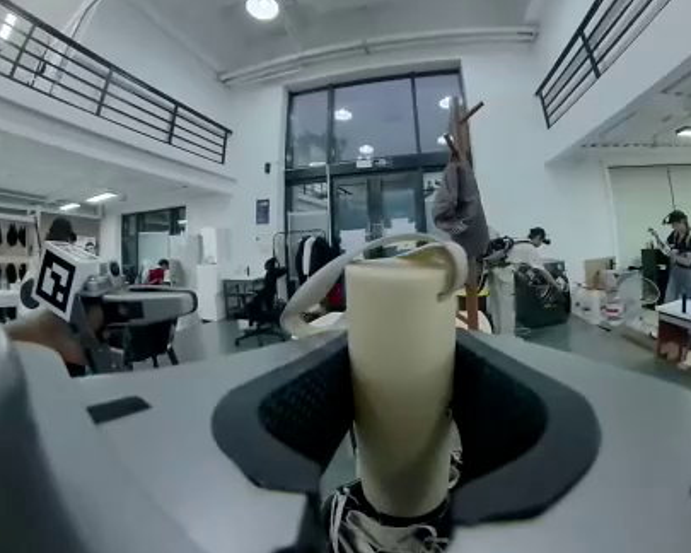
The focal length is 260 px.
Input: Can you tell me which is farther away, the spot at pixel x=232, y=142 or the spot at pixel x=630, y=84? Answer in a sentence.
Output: Of the spot at pixel x=232, y=142 and the spot at pixel x=630, y=84, the more remote from the camera is the spot at pixel x=232, y=142.
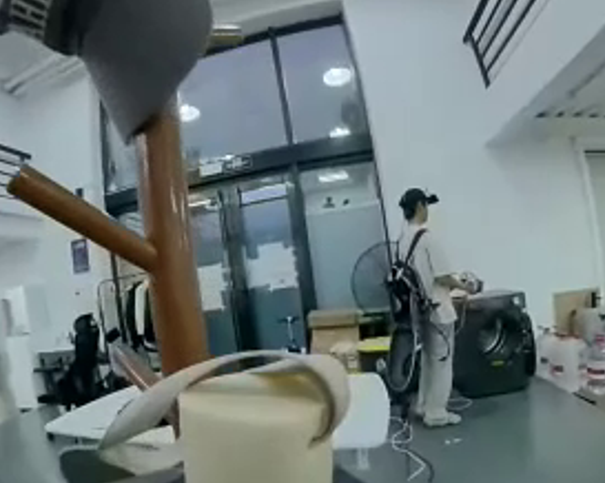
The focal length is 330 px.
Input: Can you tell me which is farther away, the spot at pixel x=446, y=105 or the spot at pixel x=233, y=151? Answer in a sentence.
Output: Of the spot at pixel x=446, y=105 and the spot at pixel x=233, y=151, the more remote from the camera is the spot at pixel x=233, y=151.
